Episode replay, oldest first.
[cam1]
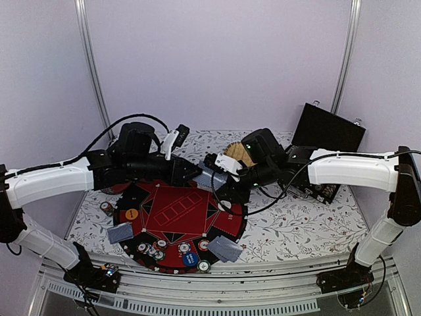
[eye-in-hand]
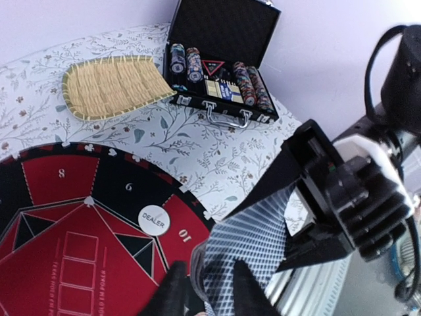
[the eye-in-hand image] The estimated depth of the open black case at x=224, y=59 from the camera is 61.4 cm.
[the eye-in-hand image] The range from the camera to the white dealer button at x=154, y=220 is 31.8 cm.
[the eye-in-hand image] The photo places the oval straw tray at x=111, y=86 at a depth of 41.2 cm.
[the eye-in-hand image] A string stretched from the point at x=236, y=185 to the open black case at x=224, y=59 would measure 38.7 cm.
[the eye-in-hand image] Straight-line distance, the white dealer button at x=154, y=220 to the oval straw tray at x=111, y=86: 27.9 cm.
